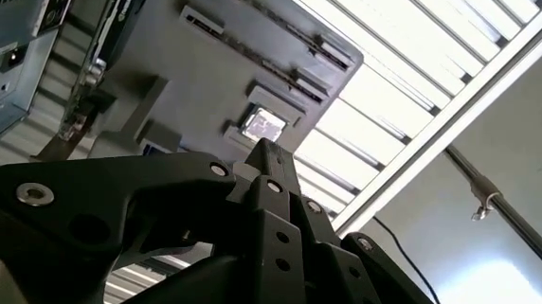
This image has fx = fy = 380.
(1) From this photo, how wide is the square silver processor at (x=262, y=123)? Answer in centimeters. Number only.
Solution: 3.6
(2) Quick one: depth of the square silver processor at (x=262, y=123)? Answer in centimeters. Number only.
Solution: 35.7
